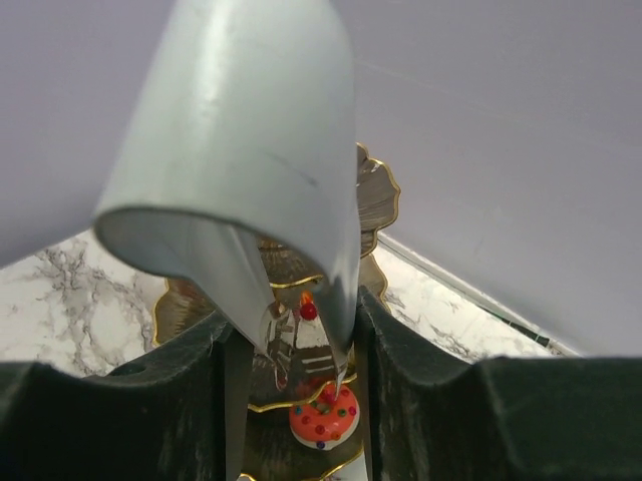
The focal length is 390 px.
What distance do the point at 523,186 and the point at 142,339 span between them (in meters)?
0.480

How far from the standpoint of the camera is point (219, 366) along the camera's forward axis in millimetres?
89

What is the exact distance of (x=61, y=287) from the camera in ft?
1.707

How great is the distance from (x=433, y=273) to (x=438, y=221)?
0.077 metres

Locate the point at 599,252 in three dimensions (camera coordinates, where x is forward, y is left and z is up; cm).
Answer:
(42.0, -29.7, -0.9)

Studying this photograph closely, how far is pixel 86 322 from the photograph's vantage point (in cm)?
48.2

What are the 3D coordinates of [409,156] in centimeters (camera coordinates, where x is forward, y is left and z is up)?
(53.5, -11.6, 11.8)

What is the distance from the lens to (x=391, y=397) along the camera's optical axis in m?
0.069

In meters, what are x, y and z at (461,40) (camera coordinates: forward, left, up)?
(0.418, -0.148, 0.218)

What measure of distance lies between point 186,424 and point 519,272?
51.1 centimetres

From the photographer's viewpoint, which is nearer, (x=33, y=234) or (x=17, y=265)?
(x=17, y=265)

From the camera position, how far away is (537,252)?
46.9 centimetres

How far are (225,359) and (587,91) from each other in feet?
1.368

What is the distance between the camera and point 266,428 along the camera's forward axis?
38.4 centimetres

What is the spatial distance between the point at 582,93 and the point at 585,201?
110 mm

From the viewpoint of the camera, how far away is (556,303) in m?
0.482

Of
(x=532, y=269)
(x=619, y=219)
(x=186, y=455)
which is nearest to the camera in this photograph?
(x=186, y=455)

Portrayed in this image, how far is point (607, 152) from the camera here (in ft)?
1.226

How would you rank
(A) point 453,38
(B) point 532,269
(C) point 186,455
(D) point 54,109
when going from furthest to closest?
(D) point 54,109
(B) point 532,269
(A) point 453,38
(C) point 186,455

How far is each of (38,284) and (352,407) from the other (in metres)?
0.449

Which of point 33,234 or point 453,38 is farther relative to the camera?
point 33,234

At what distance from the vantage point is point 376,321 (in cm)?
10.7

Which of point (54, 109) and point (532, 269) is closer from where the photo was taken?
point (532, 269)
